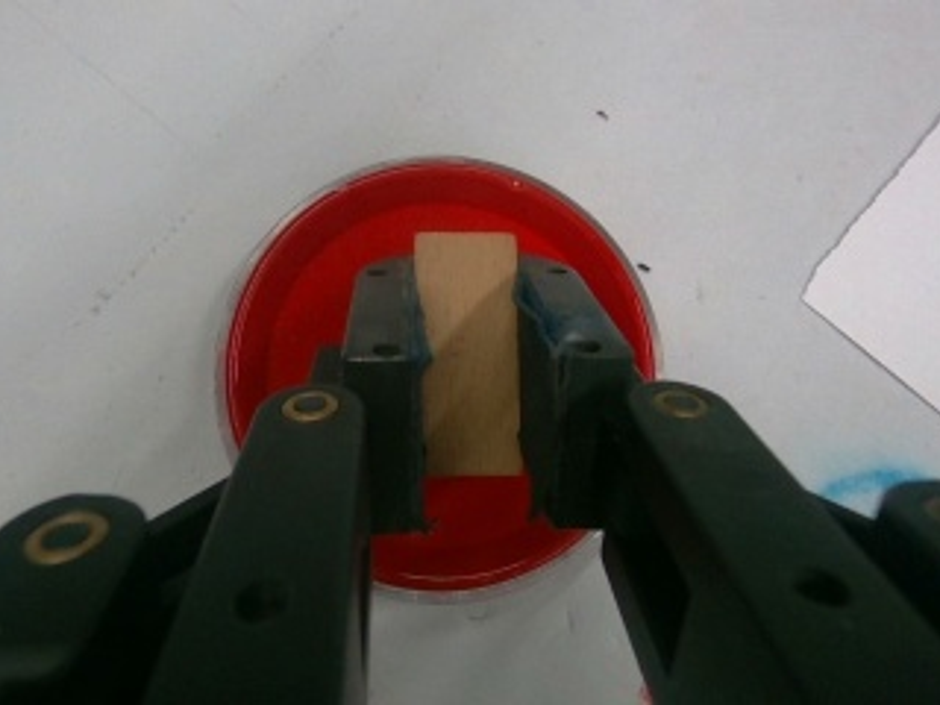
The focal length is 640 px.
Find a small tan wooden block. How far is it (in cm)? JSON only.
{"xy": [465, 262], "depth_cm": 10.1}
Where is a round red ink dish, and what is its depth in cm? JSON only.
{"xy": [486, 547], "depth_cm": 11.0}
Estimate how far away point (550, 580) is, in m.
0.12
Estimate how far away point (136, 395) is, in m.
0.12
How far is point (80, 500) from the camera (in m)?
0.07
